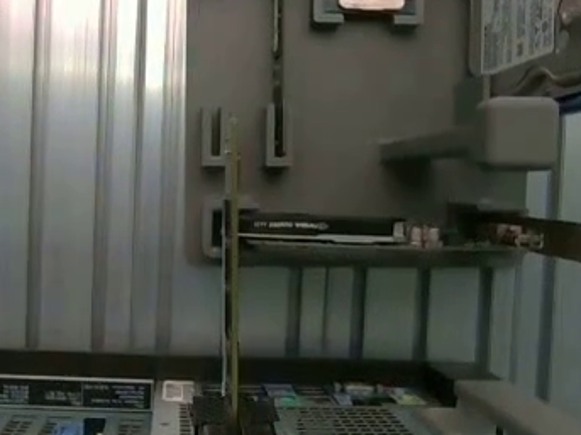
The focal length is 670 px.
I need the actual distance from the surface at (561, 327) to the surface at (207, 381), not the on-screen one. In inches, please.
8.9
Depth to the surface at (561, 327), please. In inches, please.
17.4
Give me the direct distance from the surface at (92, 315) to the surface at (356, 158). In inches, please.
7.3
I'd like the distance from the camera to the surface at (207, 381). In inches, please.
15.2
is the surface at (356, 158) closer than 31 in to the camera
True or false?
True
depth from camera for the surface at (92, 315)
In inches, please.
15.3
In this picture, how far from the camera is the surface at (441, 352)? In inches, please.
16.9
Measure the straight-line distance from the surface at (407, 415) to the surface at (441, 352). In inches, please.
3.2
